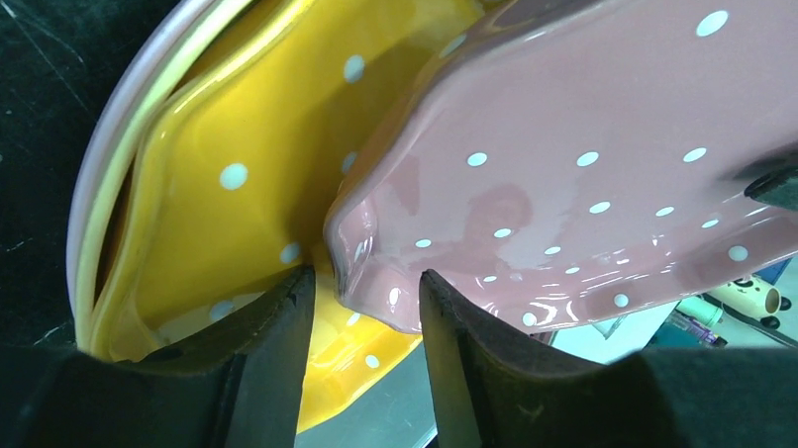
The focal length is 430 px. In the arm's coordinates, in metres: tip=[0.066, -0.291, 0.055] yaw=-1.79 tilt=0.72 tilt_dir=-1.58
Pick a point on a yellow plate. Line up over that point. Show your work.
Yellow plate: at (236, 181)
Where the gripper would land: (363, 275)
Offset right in the image ~ -0.032 m
Offset up in the image ~ 0.050 m
Image right, in the arm's axes = (cos(yaw), sin(yaw)) = (cos(-1.79), sin(-1.79)) = (-0.217, -0.976)
Image up, in the arm's axes = (-sin(yaw), cos(yaw)) = (0.976, -0.217)
Move = offset right * image right + offset up * image up = -0.032 * (-0.217, -0.976) + 0.050 * (0.976, -0.217) = (0.056, 0.020) m
Goal = tip + move = (0.066, -0.291) + (0.056, 0.020) = (0.122, -0.271) m
Length of the move = sqrt(0.056**2 + 0.020**2) = 0.059 m
Lined up to begin with (within 0.02 m)? 0.059 >= 0.02, so no
